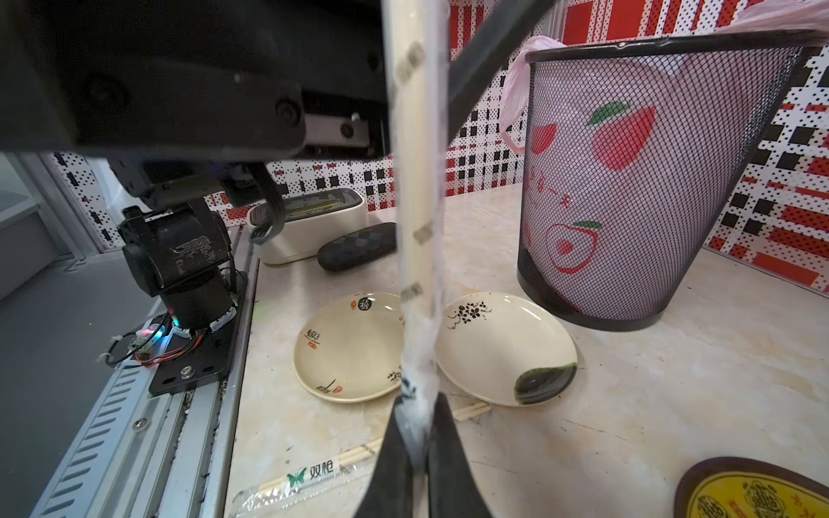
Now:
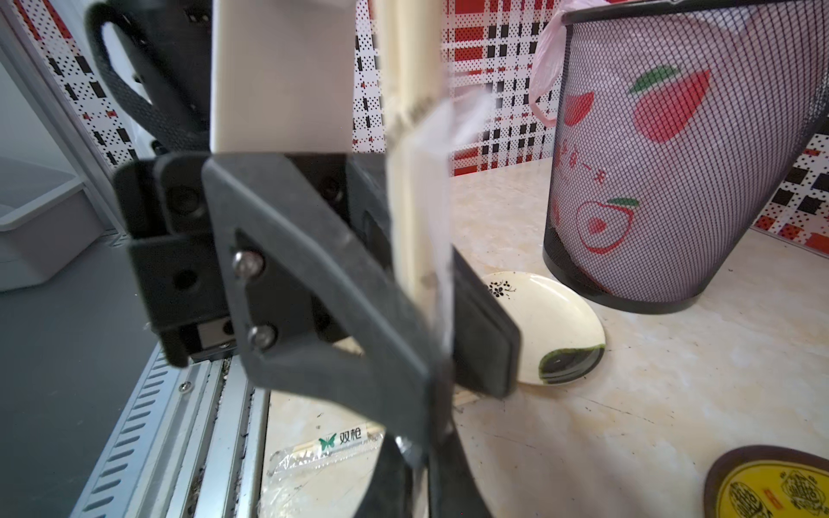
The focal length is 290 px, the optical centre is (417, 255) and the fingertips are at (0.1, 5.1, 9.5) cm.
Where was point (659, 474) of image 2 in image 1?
[633, 492]
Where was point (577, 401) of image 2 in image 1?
[553, 421]
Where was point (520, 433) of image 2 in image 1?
[498, 457]
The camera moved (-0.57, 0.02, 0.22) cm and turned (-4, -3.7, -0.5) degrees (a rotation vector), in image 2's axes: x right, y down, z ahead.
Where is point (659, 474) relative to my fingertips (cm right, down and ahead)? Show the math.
In image 1: (633, 492)
Lens distortion: small, but non-square pixels can throw off triangulation
Estimated depth ≈ 21.4 cm
Right of the camera ≈ 17.9 cm
Down from the camera ≈ 15.2 cm
Offset = (right, down, depth) - fingertips = (17.9, 15.2, 21.4) - (0.1, 5.1, 9.5) = (17.8, 10.1, 11.9) cm
Between the fingers? no
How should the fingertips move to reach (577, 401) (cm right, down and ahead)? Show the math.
In image 1: (553, 421)
Lens distortion: small
With the camera's turn undone = (553, 421) rotated by (4, 3.7, 0.5) degrees = (570, 401)
Parallax in x = 570 - 577 = -7 px, too small to triangulate
Estimated depth ≈ 26.1 cm
Right of the camera ≈ 14.5 cm
Down from the camera ≈ 12.3 cm
Offset = (right, down, depth) - fingertips = (14.5, 12.3, 26.1) - (0.1, 5.1, 9.5) = (14.4, 7.2, 16.6) cm
Between the fingers? no
